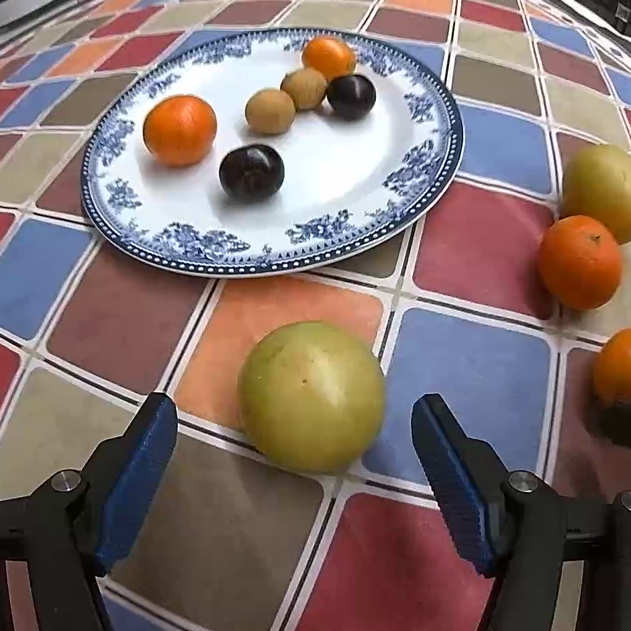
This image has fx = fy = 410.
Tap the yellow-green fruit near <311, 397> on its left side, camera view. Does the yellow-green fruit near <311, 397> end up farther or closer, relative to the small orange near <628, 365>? closer
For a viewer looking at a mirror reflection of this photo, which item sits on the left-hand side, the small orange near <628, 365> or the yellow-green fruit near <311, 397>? the small orange
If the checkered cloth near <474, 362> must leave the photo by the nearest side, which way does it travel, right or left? right
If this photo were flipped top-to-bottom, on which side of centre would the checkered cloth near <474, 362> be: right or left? right
